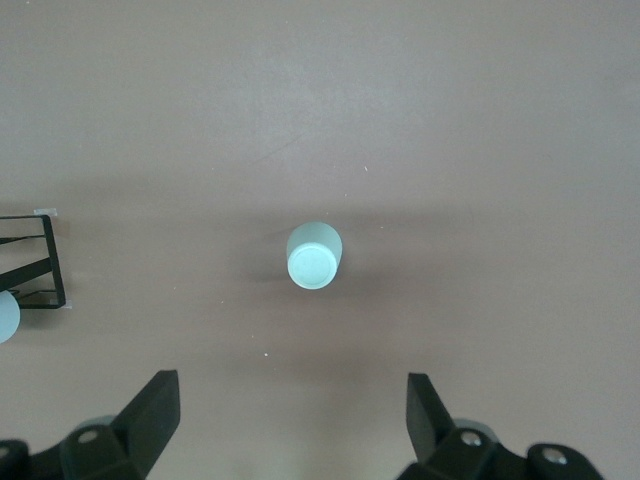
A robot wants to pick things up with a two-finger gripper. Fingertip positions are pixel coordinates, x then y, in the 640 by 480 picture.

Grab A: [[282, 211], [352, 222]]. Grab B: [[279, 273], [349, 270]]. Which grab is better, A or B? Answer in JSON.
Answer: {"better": "B", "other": "misses"}

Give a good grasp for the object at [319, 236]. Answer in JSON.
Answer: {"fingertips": [[281, 254], [344, 259]]}

